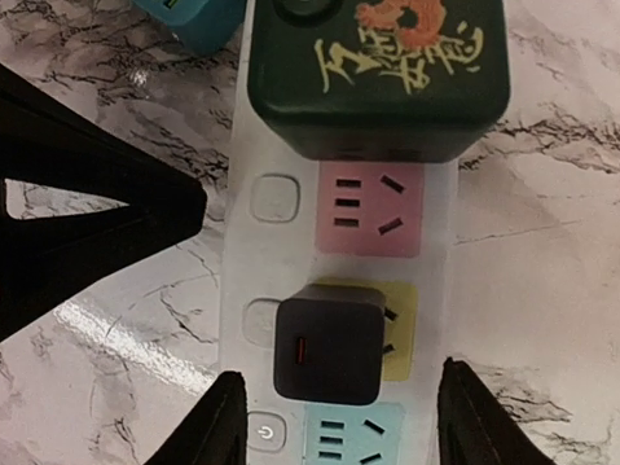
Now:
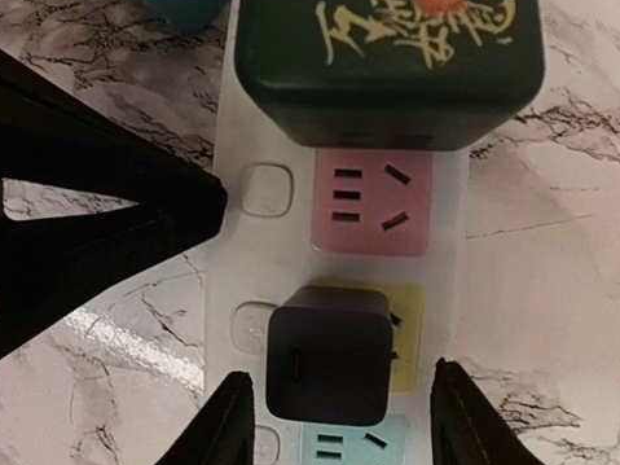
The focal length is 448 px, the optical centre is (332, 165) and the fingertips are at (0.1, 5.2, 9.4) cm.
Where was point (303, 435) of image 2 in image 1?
[308, 422]
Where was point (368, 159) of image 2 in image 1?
[366, 171]
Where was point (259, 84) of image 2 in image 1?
[268, 108]
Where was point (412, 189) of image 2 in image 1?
[405, 197]
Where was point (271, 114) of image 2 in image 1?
[278, 132]
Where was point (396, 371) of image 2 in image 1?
[391, 360]
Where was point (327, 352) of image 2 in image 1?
[327, 339]
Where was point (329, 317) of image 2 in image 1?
[327, 308]
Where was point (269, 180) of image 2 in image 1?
[278, 189]
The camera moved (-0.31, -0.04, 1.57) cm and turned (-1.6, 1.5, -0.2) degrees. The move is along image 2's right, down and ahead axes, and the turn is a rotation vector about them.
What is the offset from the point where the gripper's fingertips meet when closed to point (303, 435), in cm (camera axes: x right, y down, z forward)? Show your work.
Same point in image 1: (308, 422)
Lens distortion: too large to triangulate
Estimated depth ≈ 12.2 cm
Right of the camera ≈ -0.9 cm
Down from the camera ≈ 8.4 cm
From the fingertips = (right, down, depth) - fingertips = (-0.9, 8.4, 12.2) - (0.1, 5.2, 9.4) = (-1.0, 3.2, 2.8) cm
Between the fingers? no
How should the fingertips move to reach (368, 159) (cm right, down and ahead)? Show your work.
Same point in image 1: (366, 171)
Lens distortion: small
Corrected for the turn = (366, 171) rotated by (1.6, -1.5, 0.2) degrees = (354, 159)
Disparity in x = 354 - 368 = -14 px
Pixels from centre = 354 - 332 = 22 px
Depth = (focal length * move right - pixels from centre * move ahead) / disparity = (448 * (-0.31) - 22 * 1.57) / (-14) = (-138.88 - 34.54) / (-14) = -173.42 / (-14) = 12.4 cm
Right of the camera = (x - centre x) * depth / focal length = (368 - 332) * 12.4 / 448 = 1.0 cm
Down from the camera = (y - centre y) * depth / focal length = (159 - 165) * 12.4 / 448 = -0.2 cm
From the fingertips = (right, down, depth) - fingertips = (1.0, -0.2, 12.4) - (0.1, 5.2, 9.4) = (0.9, -5.4, 3.0) cm
Between the fingers? no
